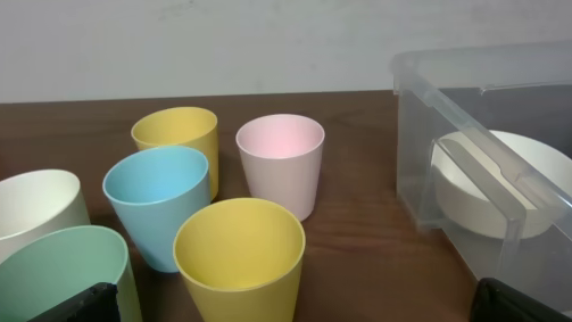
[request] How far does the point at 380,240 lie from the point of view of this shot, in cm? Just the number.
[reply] 32.2
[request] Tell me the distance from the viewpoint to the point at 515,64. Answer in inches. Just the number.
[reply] 13.1
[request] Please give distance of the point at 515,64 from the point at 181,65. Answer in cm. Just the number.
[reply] 44.3
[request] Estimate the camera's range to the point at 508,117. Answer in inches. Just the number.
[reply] 14.2
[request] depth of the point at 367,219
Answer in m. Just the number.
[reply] 0.347
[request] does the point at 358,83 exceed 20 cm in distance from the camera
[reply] yes
